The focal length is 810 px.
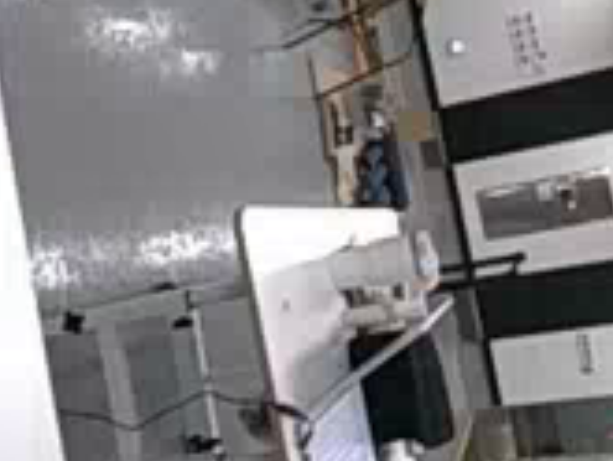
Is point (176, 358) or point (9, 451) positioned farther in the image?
point (176, 358)

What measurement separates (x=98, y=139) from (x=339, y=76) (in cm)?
325.6

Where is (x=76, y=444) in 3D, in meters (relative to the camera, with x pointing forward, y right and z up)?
(1.824, -0.534, -0.493)

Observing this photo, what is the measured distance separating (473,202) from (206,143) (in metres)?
5.698

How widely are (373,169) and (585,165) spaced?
10.949 ft

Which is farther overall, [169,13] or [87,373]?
[169,13]

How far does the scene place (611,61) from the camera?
311.88 inches

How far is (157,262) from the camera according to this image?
8.132 ft

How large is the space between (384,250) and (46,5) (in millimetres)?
1211

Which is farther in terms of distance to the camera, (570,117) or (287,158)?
(570,117)

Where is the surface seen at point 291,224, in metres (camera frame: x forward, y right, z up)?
(1.378, -0.030, 0.011)

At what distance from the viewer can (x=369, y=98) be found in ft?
19.224

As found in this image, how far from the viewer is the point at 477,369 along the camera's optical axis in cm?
851.6

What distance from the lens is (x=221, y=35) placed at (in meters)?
3.387

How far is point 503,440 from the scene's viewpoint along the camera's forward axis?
27.874 ft

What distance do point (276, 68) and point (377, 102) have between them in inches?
77.73

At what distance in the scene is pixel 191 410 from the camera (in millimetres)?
2395

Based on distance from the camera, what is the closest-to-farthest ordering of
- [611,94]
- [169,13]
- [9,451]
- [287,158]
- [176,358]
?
[9,451] < [176,358] < [169,13] < [287,158] < [611,94]

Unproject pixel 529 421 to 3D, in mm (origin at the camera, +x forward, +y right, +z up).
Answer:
(8431, 2202, -1916)

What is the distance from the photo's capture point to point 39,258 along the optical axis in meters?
1.873

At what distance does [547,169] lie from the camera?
8.159 metres

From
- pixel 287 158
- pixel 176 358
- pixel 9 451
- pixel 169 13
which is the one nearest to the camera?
pixel 9 451

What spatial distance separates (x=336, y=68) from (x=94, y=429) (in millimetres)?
3739
